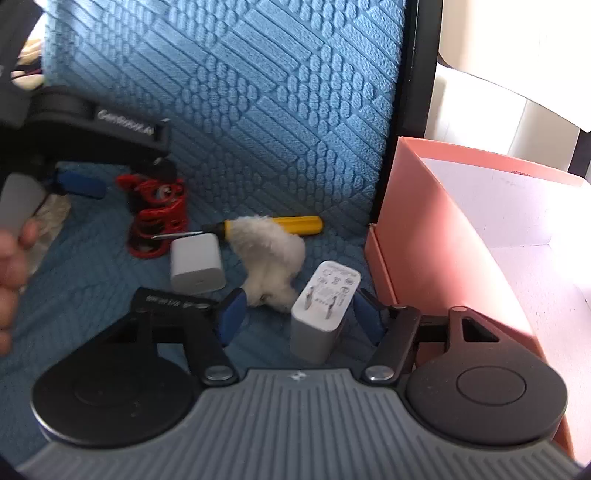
* **the spot at pixel column 250, row 169 to the spot at pixel column 226, row 43 depth separation:** 6.8 centimeters
* **the spot at pixel column 232, row 148 to the spot at pixel column 222, row 59 depth separation:** 4.9 centimeters
* **the spot at pixel column 369, row 180 depth estimate:** 22.5 centimeters
* **the spot at pixel column 281, row 122 distance to camera:** 21.0 centimeters
* **depth at the spot at pixel column 162, row 55:** 17.2 centimeters
* **the spot at pixel column 281, row 122 distance from the spot at pixel column 250, row 169:** 5.2 centimeters
* **point-to-point distance the spot at pixel column 226, row 43–the spot at pixel column 369, row 180:** 16.2 centimeters
* **distance the spot at pixel column 162, row 55 to the spot at pixel column 232, row 148:** 10.7 centimeters
